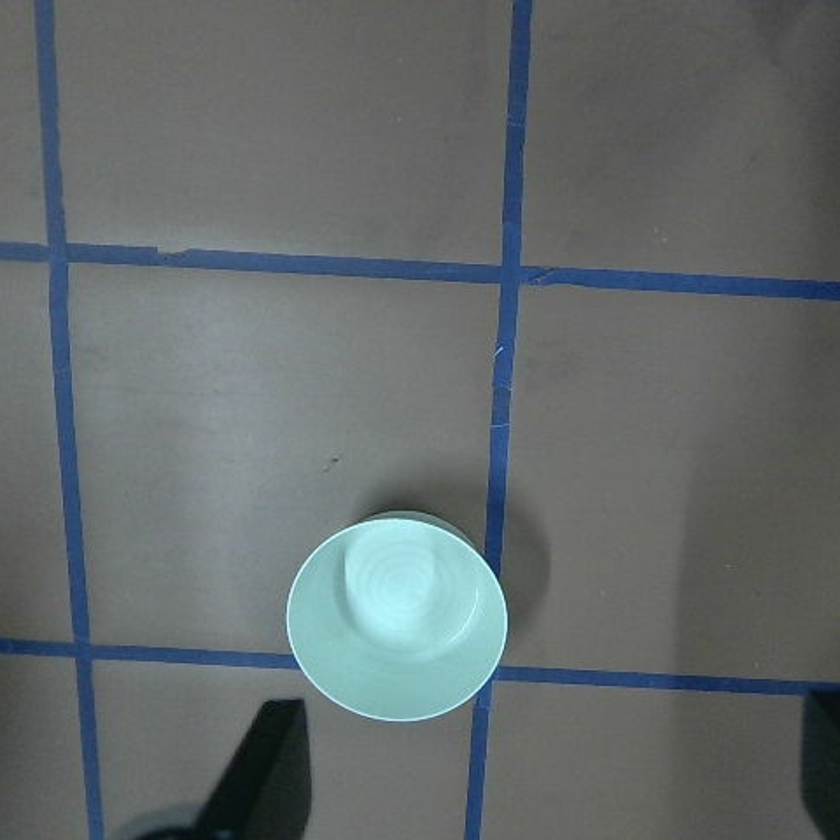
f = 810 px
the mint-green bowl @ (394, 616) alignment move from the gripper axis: left: 2.9in, then down: 3.7in
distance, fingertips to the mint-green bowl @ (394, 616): 13.6in
